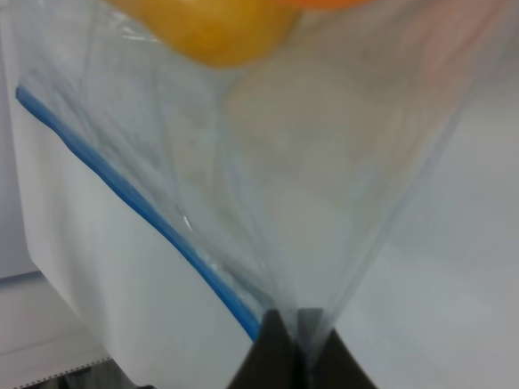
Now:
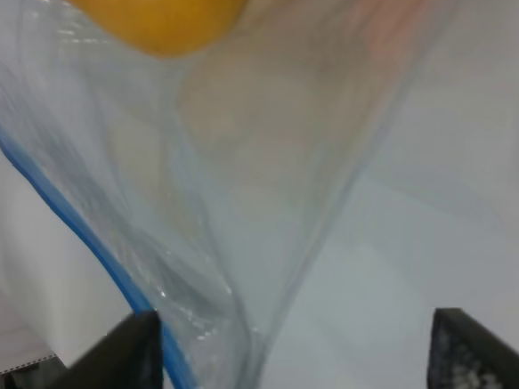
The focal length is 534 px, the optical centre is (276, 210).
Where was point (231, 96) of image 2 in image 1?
[285, 105]
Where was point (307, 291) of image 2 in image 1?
[364, 298]
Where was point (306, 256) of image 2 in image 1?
[362, 263]
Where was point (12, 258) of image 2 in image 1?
[70, 265]
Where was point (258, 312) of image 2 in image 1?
hidden
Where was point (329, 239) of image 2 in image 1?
[386, 246]
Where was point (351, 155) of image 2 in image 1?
[408, 161]
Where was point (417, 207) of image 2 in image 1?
[480, 213]
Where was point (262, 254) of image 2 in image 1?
[316, 261]
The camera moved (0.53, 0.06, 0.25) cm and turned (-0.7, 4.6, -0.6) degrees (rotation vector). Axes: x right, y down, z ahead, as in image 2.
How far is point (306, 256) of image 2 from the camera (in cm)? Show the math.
Same point in image 1: (362, 263)
Lens distortion: small
Without the rotation = (362, 263) rotated by (0.7, -4.6, 0.6) degrees = (318, 257)
Disparity in x = 318 - 306 = 12 px
Pixels from centre = 318 - 276 = 42 px
Depth = (focal length * move right - pixels from centre * move ahead) / disparity = (534 * 0.53 - 42 * 0.25) / 12 = (283.02 - 10.5) / 12 = 272.52 / 12 = 22.7 cm
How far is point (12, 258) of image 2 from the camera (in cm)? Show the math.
Same point in image 1: (70, 265)
Lens distortion: small
Without the rotation = (70, 265) rotated by (0.7, -4.6, 0.6) degrees = (19, 258)
Disparity in x = 19 - 12 = 7 px, too small to triangulate
Estimated depth ≈ 58.9 cm
